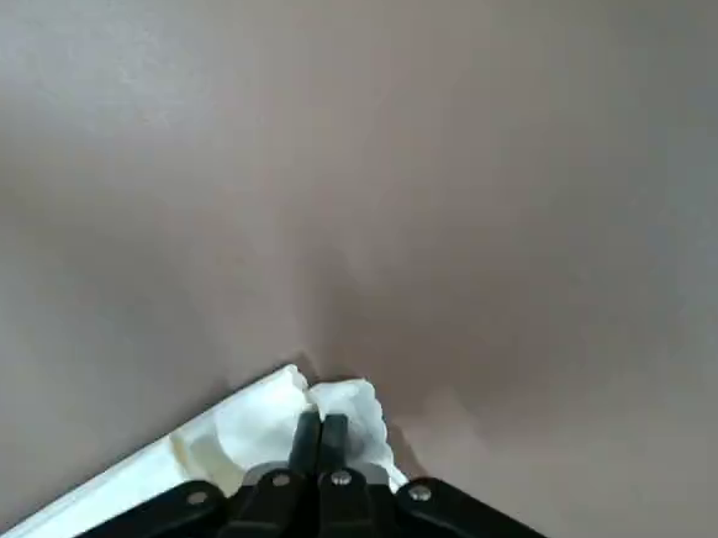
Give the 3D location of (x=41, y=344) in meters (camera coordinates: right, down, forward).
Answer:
(-0.127, 0.030, 0.188)

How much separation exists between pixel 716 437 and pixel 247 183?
16.5 cm

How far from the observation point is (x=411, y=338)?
6.16 inches

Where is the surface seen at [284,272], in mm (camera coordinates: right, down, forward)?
(-26, 1, 166)

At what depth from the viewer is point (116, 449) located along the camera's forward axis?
0.18 meters

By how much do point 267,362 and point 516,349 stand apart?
3.30 inches

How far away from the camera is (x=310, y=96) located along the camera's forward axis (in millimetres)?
163

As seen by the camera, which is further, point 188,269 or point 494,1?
point 188,269

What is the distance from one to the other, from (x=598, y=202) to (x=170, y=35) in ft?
0.52

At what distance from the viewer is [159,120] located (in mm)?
175

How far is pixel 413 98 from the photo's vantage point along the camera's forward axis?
0.510 feet

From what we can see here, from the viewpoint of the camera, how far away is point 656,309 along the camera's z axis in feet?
0.46

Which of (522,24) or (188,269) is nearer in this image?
(522,24)

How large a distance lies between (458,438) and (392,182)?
0.09 m

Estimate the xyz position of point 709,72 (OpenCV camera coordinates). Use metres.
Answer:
(0.100, -0.056, 0.137)

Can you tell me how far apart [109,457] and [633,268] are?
0.645ft

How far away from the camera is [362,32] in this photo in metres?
0.16

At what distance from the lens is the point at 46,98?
186 millimetres

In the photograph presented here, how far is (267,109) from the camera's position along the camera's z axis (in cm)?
16.6

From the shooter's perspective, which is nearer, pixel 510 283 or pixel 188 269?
pixel 510 283

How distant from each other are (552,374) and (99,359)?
0.537 feet
